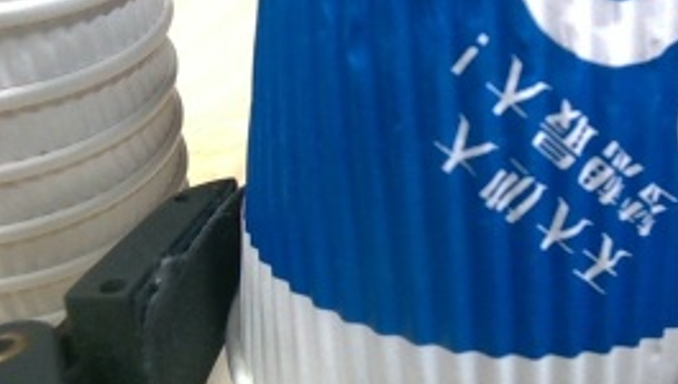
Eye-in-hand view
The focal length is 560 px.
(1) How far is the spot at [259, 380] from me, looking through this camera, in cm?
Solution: The spot at [259, 380] sits about 7.7 cm away.
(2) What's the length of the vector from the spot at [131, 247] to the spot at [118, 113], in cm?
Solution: It comes to 4.6 cm.
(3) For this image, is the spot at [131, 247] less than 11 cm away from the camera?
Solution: yep
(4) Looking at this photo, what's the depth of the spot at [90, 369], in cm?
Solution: Somewhere near 6.9 cm.
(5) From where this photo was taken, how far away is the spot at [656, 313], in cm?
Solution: The spot at [656, 313] sits about 5.9 cm away.
